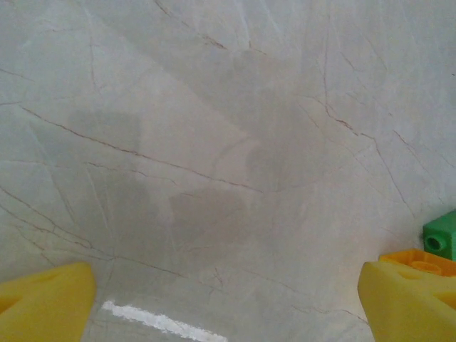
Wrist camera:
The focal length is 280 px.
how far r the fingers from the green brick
About 14.0 cm.
